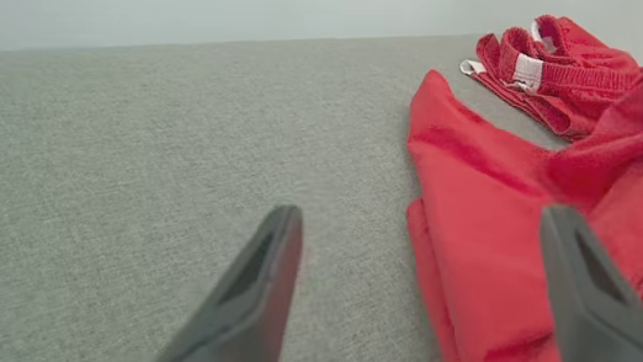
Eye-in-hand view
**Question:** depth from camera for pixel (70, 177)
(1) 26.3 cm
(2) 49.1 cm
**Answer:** 1

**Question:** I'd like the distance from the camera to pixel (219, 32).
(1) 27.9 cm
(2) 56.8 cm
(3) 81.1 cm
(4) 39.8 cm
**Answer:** 2

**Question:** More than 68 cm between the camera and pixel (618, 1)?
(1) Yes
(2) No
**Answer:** 1

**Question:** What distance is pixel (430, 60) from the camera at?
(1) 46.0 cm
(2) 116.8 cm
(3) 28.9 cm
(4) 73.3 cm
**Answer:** 1

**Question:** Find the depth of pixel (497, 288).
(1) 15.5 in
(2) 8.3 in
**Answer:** 2

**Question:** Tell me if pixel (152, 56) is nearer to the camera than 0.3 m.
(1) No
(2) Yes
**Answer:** 1

